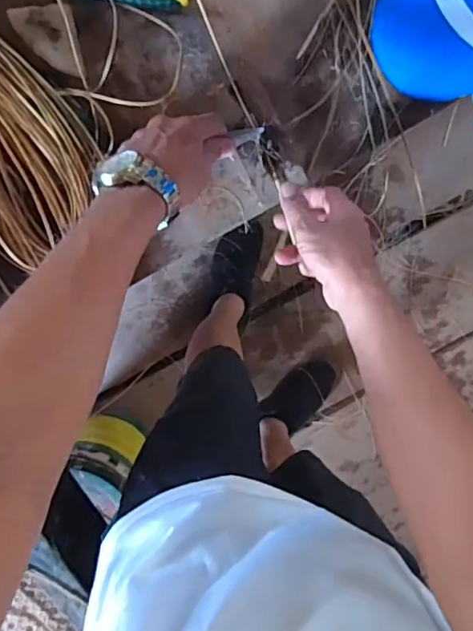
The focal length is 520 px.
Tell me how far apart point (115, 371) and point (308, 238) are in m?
0.925

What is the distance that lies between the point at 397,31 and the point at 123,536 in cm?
55.6

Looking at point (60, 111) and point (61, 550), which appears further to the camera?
point (61, 550)

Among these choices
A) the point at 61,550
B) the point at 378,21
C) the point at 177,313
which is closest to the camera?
the point at 378,21

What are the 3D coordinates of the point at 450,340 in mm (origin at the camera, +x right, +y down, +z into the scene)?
(545, 59, 1274)

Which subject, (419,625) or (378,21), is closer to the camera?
(419,625)

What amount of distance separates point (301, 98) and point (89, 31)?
22.7 cm

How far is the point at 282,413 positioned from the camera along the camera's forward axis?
1.311 meters

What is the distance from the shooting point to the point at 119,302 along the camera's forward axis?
373 mm

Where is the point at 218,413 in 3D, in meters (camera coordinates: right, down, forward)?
(-0.019, 0.116, 0.654)

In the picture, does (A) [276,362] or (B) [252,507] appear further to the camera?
(A) [276,362]

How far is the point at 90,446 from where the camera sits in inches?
44.15

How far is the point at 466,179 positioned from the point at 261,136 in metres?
0.897

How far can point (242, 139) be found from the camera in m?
0.518

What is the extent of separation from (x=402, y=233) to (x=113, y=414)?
32.51 inches

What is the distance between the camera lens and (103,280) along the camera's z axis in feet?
1.171

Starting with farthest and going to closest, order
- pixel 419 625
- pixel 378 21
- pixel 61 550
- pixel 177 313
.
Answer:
1. pixel 177 313
2. pixel 61 550
3. pixel 378 21
4. pixel 419 625

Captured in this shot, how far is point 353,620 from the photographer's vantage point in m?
0.337

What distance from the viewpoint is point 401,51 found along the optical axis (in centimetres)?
49.3

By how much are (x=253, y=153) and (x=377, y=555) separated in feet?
1.238

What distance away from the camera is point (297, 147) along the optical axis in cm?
54.7

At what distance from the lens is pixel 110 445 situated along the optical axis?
1163 millimetres

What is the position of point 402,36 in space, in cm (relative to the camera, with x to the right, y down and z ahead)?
(16.8, -28.2, 48.3)
